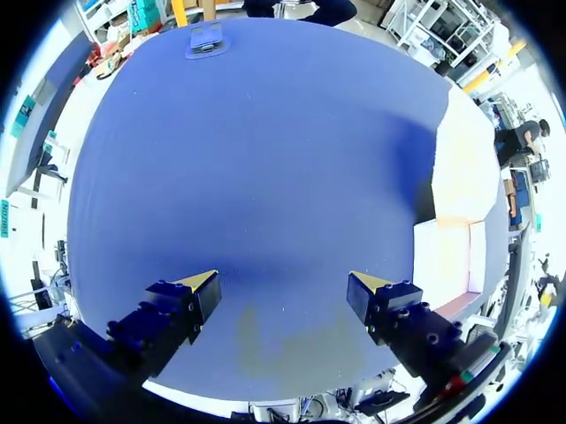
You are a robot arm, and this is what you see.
From the camera's point of view, is the spot at pixel 202,246 or the spot at pixel 199,290 farther away?
A: the spot at pixel 199,290
B: the spot at pixel 202,246

B

If I drew a straight line from the spot at pixel 198,198 to the spot at pixel 215,287, how long would it be?
A: 21.9 centimetres
B: 42.7 centimetres
C: 11.2 centimetres

C

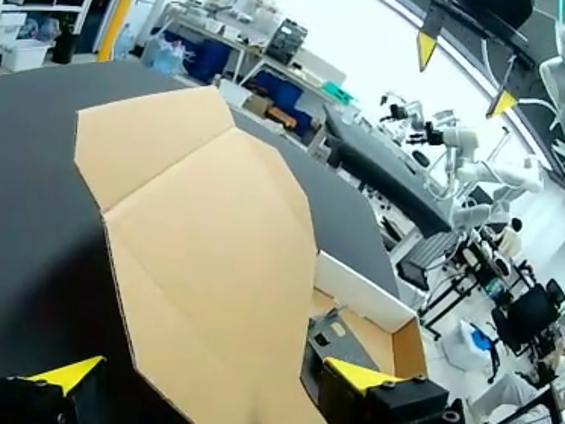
From the camera's point of view, is the spot at pixel 417,221 or the spot at pixel 459,349 farther away?
A: the spot at pixel 417,221
B: the spot at pixel 459,349

B

If I drew a straight line from the spot at pixel 188,17 to the spot at pixel 290,26, how long would it be?
A: 536.9 centimetres
B: 71.9 centimetres
C: 140.6 centimetres
D: 274.7 centimetres

C

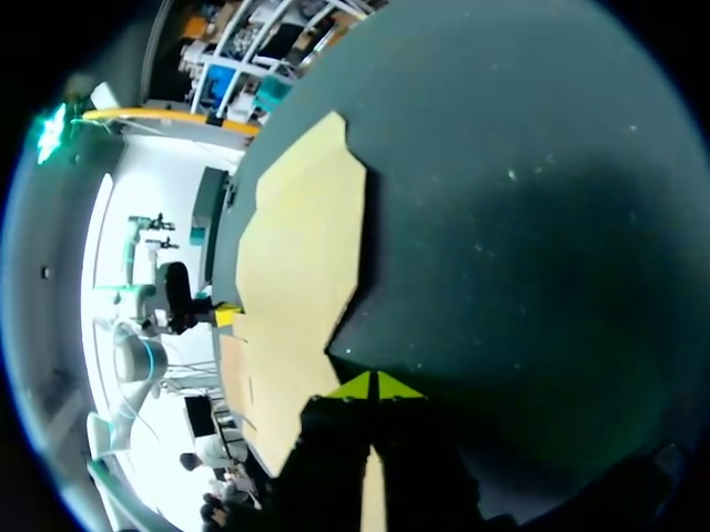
From the camera's point of view, is the spot at pixel 283,142 or the spot at pixel 384,382 farther away?
A: the spot at pixel 283,142
B: the spot at pixel 384,382

A

If I drew a straight line from the spot at pixel 384,382 to the spot at pixel 283,142, how long would it be?
A: 29.8 centimetres
B: 6.8 centimetres
C: 3.3 centimetres
D: 14.3 centimetres

A

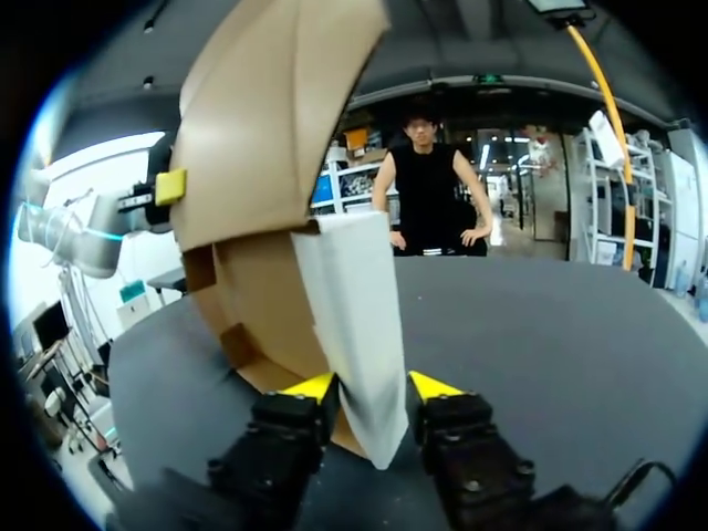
From the camera's point of view, is the spot at pixel 418,461 or the spot at pixel 364,272 farther away?
A: the spot at pixel 418,461
B: the spot at pixel 364,272

A

If I drew a straight line from the spot at pixel 254,354 to the spot at pixel 364,272, how long would it be?
A: 34.3 centimetres
B: 21.6 centimetres

B

